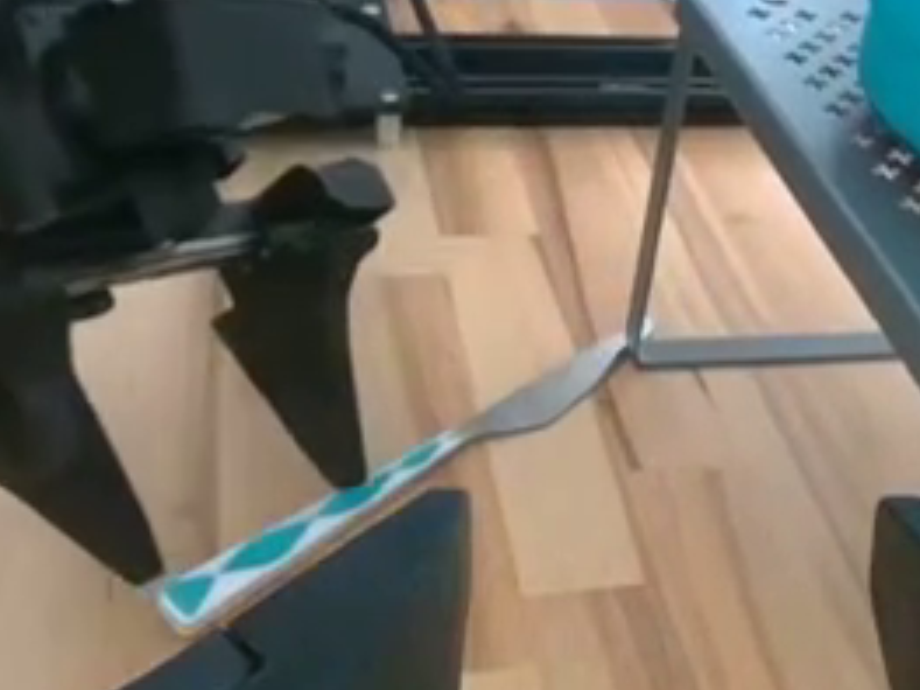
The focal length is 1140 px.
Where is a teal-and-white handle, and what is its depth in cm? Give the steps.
Pixel: (197, 597)
Opposite edges: (166, 613), (425, 475)
Span in the image = √((425 − 166)² + (613 − 475)²) = 293 px
True span ≈ 9.6 cm
Distance from the camera = focal length × true span ÷ span in the image = 1140 × 9.6 ÷ 293 = 37.4 cm
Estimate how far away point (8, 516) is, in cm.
35.9
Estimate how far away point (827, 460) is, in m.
0.43
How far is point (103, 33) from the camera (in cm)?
27.0
